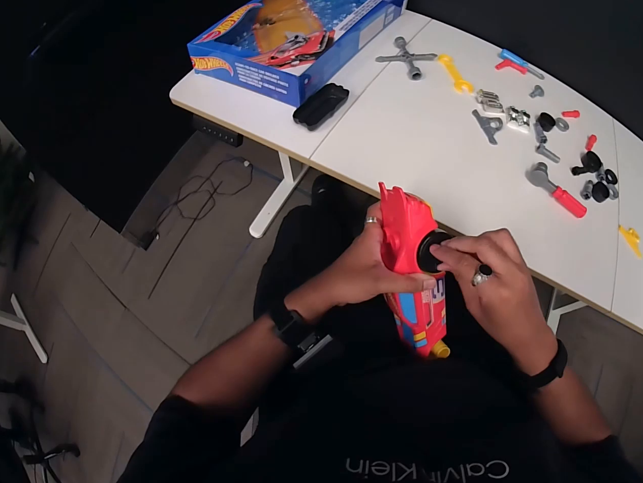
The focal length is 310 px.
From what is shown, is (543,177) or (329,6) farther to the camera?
(329,6)

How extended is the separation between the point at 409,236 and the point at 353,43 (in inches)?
18.73

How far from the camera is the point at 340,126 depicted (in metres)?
0.520

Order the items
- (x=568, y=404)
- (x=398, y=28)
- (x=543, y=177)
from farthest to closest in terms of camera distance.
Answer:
(x=398, y=28)
(x=543, y=177)
(x=568, y=404)

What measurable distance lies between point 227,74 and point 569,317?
1472mm

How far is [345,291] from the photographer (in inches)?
13.50

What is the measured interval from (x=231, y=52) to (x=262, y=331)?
497 millimetres

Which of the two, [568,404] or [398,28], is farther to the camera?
[398,28]

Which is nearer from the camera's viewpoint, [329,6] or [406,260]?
[406,260]

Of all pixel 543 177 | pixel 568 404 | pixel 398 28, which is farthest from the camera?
pixel 398 28

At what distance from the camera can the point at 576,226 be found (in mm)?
417

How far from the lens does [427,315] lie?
0.350 m

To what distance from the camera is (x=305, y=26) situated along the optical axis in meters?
0.626

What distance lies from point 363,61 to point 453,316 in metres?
0.532

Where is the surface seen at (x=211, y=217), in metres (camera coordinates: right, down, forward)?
(-0.479, -0.095, 1.287)

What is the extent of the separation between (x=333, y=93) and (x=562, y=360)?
547 millimetres

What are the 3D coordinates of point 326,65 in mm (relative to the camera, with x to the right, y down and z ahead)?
(-3, -329, 525)

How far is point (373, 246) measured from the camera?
0.365m

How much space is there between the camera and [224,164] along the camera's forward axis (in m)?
1.402

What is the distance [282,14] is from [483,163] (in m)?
0.609

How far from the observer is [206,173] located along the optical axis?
1365mm

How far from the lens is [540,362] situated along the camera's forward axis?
0.831 feet

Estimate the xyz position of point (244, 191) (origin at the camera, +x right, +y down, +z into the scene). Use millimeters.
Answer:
(-339, -211, 1325)
